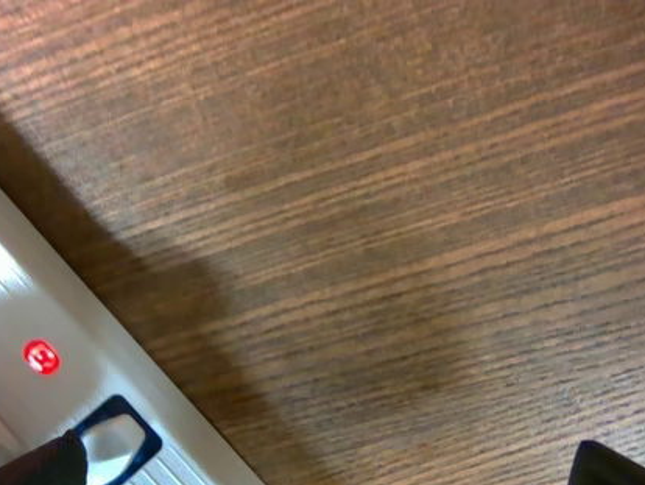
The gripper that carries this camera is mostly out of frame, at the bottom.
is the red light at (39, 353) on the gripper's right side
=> no
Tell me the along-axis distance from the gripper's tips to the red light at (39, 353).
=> roughly 1.6 centimetres
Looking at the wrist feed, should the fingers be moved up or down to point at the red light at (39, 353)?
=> up
